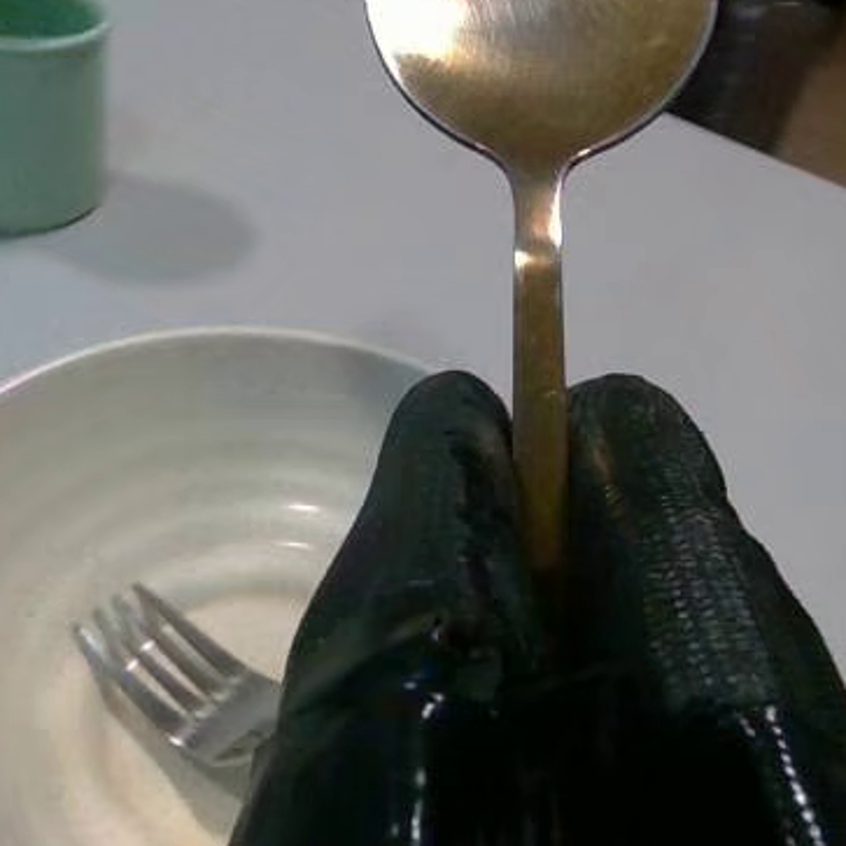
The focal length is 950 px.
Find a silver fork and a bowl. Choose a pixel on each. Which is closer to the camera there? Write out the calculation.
Silver fork: at (180, 677), depth ≈ 21.5 cm
Bowl: at (194, 462), depth ≈ 24.1 cm
Comparison: 21.5 < 24.1
Closer: silver fork
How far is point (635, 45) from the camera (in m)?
0.115
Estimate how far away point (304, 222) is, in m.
0.417
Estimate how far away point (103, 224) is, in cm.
38.1
